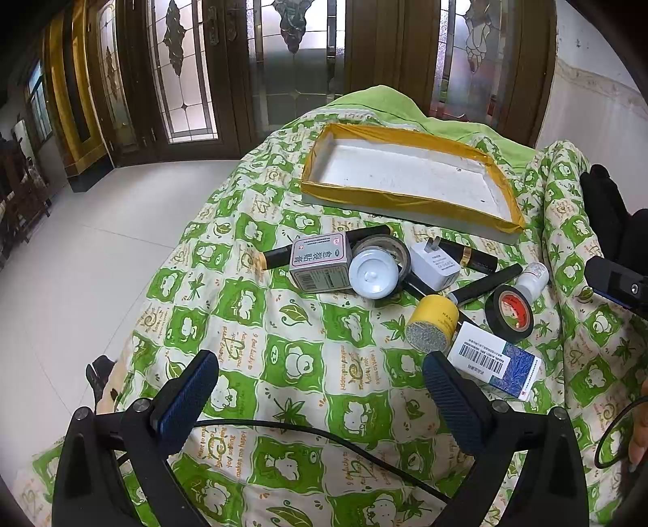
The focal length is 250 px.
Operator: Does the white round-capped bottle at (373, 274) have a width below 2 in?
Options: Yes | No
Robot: Yes
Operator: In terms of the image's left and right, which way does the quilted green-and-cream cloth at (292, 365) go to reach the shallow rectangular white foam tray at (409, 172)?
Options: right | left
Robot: right
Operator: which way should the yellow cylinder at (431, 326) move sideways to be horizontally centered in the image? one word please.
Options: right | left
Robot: left
